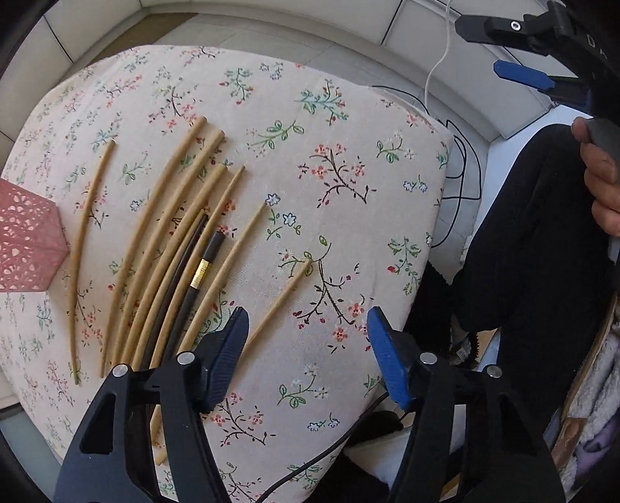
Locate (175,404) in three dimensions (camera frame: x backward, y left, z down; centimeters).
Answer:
(-5.1, 3.9, 4.4)

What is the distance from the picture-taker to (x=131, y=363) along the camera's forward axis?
13.3 centimetres

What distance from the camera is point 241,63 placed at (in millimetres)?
177

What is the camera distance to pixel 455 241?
45.9cm

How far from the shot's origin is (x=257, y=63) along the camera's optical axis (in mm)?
178

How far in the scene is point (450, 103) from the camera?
483 millimetres

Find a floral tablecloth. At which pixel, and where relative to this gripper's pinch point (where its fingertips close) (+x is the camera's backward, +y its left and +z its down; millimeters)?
(310, 186), offset (-37, -1, -83)

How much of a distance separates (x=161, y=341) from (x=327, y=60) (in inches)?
28.21

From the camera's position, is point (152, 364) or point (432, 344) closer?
point (152, 364)

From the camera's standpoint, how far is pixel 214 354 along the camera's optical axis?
0.252 ft

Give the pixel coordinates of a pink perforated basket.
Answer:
[23, 236]

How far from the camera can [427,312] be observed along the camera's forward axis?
12.86 inches

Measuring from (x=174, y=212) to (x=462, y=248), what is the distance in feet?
1.76

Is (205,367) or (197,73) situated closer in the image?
(205,367)

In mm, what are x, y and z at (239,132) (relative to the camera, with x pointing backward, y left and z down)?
(-167, 56, -96)

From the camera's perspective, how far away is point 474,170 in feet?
1.63

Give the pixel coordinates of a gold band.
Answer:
[200, 271]

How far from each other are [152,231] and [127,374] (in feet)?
0.40

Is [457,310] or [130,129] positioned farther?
[457,310]

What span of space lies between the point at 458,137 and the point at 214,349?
2.306 feet
